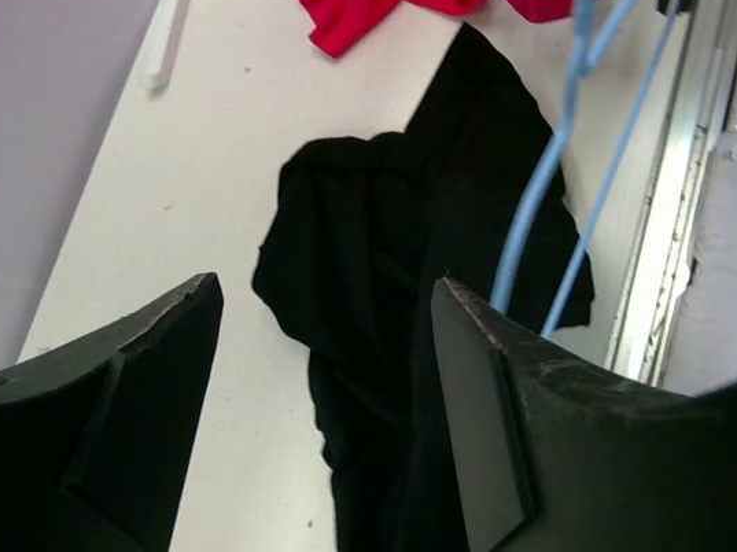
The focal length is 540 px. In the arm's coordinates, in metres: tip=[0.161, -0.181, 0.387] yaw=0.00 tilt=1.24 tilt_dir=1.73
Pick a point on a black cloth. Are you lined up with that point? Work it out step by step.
Black cloth: pixel (386, 214)
Going straight down, the gripper lands at: (514, 369)
Error right in the image ≈ -0.107 m
Error up in the image ≈ 0.150 m
Image right, in the arm's axes = (cos(yaw), sin(yaw)) = (cos(0.00), sin(0.00)) = (1.000, 0.000)
Image up, in the arm's axes = (-sin(yaw), cos(yaw)) = (0.000, 1.000)
Move = error right × image right + error up × image up = -0.107 × (1.000, 0.000) + 0.150 × (0.000, 1.000) = (-0.107, 0.150) m
New position = tip + move = (0.161, -0.181) + (-0.107, 0.150) = (0.054, -0.031) m
Length of the move = √((-0.107)² + 0.150²) = 0.184 m
Lined up (within 0.02 m)? 0.184 ≥ 0.02, so no
